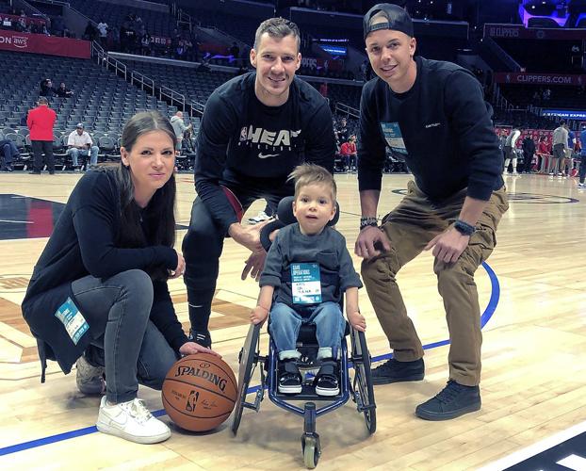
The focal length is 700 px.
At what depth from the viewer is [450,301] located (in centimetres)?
287

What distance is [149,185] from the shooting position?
2.69 m

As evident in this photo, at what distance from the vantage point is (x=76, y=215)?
2553 mm

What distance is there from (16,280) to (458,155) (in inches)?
130

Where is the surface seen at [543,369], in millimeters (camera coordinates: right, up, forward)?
(1218, -654, 3412)

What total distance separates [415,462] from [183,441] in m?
0.82

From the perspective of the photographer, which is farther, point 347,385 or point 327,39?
point 327,39

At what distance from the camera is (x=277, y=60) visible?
305 cm

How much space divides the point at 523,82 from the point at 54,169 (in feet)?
94.9

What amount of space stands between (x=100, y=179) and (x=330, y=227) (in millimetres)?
917

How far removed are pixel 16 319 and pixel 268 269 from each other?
6.48 feet

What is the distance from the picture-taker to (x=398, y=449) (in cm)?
247

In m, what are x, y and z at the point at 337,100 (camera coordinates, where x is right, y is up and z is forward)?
(1.90, 5.74, 29.77)

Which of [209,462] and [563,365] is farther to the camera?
[563,365]

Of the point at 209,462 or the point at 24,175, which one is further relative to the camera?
the point at 24,175

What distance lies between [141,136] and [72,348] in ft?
2.72

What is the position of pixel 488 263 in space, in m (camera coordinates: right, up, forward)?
(1.76, -0.25, 6.32)

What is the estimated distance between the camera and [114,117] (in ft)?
58.3

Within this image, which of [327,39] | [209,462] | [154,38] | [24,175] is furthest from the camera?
[327,39]

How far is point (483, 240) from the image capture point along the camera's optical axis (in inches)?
120

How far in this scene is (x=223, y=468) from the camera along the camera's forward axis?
2.29m

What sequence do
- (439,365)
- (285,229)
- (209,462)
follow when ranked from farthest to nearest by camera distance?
(439,365) > (285,229) > (209,462)

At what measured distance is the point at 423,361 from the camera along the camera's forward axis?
132 inches
